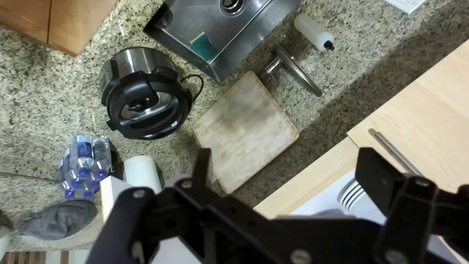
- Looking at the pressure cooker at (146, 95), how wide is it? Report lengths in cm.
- Roughly 28.7 centimetres.
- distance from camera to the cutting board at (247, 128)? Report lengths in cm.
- Roughly 105.6 centimetres.
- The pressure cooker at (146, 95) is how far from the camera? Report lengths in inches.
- 27.7 inches.
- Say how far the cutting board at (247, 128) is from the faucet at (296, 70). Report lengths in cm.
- My estimate is 34.5 centimetres.
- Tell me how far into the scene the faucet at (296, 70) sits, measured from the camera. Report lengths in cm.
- Around 78.2 centimetres.
